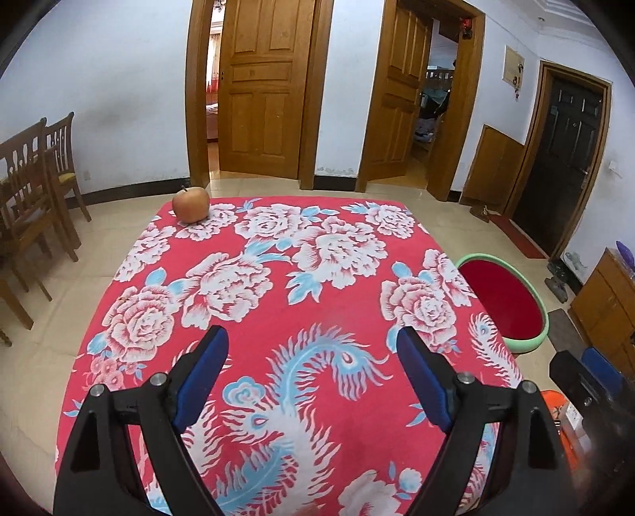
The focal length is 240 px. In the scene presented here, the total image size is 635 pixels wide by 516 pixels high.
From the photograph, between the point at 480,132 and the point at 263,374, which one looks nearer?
the point at 263,374

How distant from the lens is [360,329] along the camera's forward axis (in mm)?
264

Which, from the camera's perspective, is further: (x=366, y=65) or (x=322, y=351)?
(x=366, y=65)

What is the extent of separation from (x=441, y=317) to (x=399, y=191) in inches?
80.94

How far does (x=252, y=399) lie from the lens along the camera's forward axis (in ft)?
0.62

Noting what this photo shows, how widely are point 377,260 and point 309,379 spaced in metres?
0.22

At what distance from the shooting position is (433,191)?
7.162ft

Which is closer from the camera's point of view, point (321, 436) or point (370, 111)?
point (321, 436)

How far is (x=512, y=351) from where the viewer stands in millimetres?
270

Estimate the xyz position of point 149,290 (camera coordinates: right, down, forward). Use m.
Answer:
(-0.218, 0.037, 0.268)

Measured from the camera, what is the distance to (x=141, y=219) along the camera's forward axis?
1.39 meters

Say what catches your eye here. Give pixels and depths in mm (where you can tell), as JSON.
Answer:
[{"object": "apple", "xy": [191, 203], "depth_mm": 369}, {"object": "wooden cabinet", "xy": [607, 302]}, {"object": "red flowered cloth", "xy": [318, 278], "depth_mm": 323}]

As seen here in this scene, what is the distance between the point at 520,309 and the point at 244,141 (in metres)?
2.18

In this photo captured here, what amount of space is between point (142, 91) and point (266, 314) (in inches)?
76.71

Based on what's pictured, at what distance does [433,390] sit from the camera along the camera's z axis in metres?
0.07

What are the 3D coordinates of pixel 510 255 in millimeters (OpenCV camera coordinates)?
(1596, -61, 1517)

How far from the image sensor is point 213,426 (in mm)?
162

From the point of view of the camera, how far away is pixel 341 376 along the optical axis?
0.710 ft
